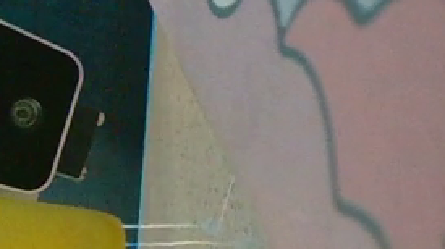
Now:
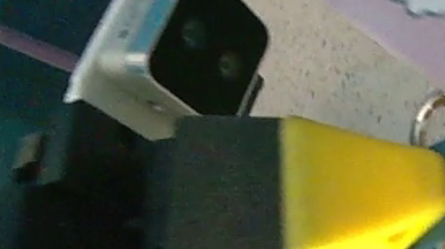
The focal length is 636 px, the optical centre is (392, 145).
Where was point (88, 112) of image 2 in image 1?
moved
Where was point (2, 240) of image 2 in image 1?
out of view
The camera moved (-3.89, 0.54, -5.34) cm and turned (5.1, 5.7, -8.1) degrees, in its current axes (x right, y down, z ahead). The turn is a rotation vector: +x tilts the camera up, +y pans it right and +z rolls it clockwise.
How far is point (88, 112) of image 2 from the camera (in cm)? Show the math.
In image 1: it moved, so can't triangulate
Depth: about 15.6 cm
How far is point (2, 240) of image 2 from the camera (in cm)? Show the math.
In image 1: out of view, so can't triangulate
Depth: about 13.3 cm
